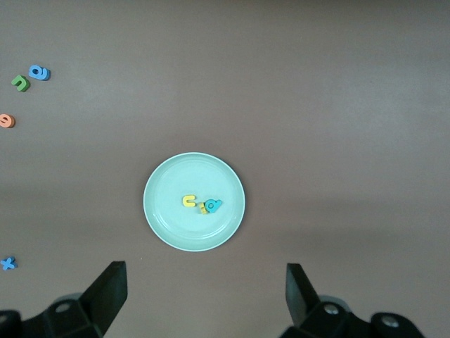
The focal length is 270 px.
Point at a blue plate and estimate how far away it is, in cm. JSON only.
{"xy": [197, 174], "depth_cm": 54.3}
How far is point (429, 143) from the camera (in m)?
0.539
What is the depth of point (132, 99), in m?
0.529
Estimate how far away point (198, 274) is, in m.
0.576
